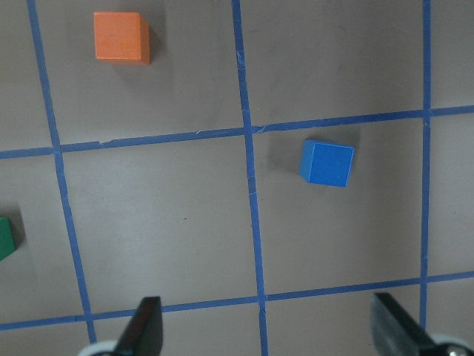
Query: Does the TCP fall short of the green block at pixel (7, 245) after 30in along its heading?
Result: No.
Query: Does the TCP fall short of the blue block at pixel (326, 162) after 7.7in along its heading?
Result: Yes.
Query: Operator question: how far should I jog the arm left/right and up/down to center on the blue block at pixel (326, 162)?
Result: Right 3.6in / up 1.9in.
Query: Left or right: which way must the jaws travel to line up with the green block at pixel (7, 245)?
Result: Left.
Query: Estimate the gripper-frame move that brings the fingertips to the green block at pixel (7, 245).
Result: Left 12.3in / down 2.4in / forward 11.0in.
